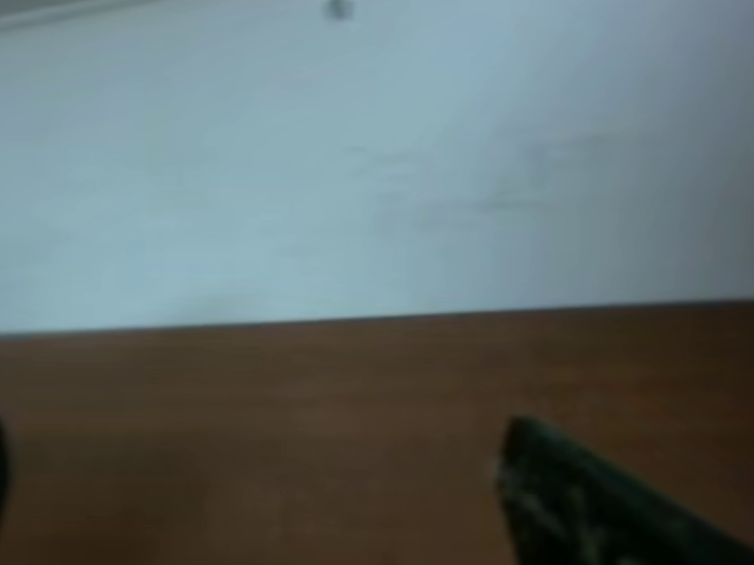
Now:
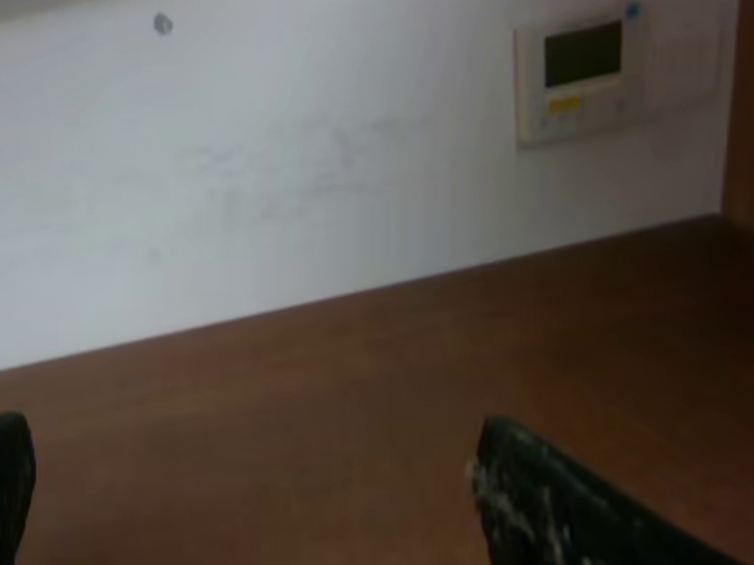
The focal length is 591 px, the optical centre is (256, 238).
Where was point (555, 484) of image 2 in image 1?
on the gripper
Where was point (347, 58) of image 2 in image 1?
[568, 60]
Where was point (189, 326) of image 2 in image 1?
[322, 318]
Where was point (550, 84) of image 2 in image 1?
out of view
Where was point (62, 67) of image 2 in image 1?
[215, 46]
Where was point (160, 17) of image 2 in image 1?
out of view
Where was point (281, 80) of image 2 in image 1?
[476, 80]
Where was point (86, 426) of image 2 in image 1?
[210, 423]
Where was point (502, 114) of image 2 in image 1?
out of view
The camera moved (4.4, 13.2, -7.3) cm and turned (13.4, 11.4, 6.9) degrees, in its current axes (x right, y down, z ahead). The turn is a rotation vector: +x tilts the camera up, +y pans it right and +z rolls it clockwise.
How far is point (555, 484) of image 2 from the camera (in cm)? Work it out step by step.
Same point in image 1: it moves with the camera, so can't triangulate
Depth by eye ≈ 7.1 cm
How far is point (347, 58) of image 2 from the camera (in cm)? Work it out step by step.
Same point in image 1: (568, 60)
Lens distortion: small
With the camera's turn undone = (568, 60) rotated by (-13.4, -11.4, -6.9) degrees = (408, 186)
Shift in y = 186 − 58 = 128 px
Pixels from centre = 186 − 238 = -52 px
Depth = (focal length × move down − pixels from centre × move ahead) ÷ shift = (591 × 13.2 − (-52) × (-7.3)) ÷ 128 = (7801.2 − 379.6) ÷ 128 = 7421.6 ÷ 128 = 58.0 cm
